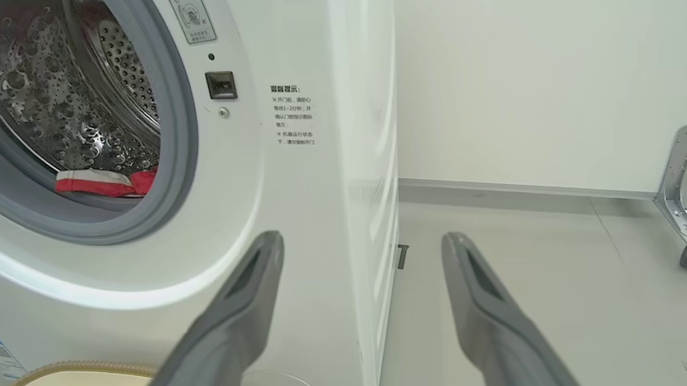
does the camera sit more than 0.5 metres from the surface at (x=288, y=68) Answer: No
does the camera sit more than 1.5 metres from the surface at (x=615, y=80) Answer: No
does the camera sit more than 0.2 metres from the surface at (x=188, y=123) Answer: Yes
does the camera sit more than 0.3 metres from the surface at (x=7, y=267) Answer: Yes
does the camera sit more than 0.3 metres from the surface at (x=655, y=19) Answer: Yes
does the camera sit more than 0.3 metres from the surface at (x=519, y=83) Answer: Yes
